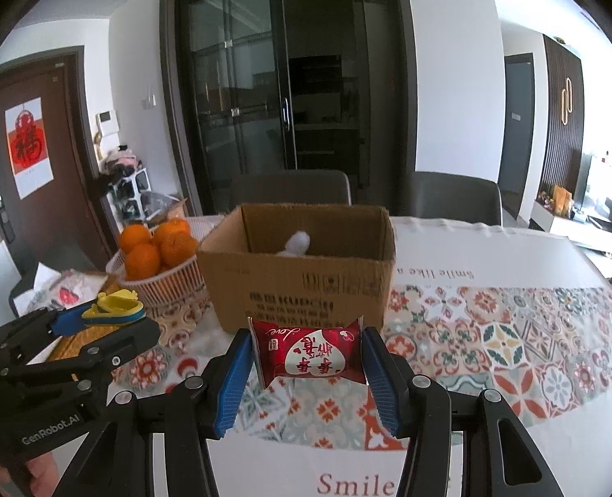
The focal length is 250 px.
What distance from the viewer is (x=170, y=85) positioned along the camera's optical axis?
124.8cm

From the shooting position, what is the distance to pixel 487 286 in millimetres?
404

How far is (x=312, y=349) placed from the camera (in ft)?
0.334

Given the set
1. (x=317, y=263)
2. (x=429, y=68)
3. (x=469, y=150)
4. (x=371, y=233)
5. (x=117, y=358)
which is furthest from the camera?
(x=469, y=150)

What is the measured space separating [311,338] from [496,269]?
54.3cm

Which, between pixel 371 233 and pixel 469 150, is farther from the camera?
pixel 469 150

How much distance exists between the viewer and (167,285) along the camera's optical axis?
1.319 feet

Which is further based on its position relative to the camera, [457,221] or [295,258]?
[457,221]

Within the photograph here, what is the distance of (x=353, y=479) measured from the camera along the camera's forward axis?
175 mm

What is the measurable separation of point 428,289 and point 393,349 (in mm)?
157

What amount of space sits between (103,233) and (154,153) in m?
0.774

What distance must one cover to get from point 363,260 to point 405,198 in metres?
0.562

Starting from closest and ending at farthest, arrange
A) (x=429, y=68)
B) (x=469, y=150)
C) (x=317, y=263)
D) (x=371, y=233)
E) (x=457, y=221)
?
1. (x=317, y=263)
2. (x=371, y=233)
3. (x=457, y=221)
4. (x=429, y=68)
5. (x=469, y=150)

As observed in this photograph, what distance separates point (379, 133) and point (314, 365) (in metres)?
1.672

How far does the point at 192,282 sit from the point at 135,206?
1.571 m

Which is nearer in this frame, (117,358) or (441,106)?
(117,358)

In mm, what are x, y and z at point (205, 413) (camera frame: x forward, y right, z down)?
(58, -30, 48)

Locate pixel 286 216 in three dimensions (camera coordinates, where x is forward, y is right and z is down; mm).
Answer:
(397, -30, -51)

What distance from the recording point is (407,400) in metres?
0.062

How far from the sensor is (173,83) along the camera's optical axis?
1262 millimetres

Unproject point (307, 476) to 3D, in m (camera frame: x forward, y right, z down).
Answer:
(0.183, 0.001, 0.235)

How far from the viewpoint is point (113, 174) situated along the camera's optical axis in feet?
4.519

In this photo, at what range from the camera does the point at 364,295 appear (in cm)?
26.3
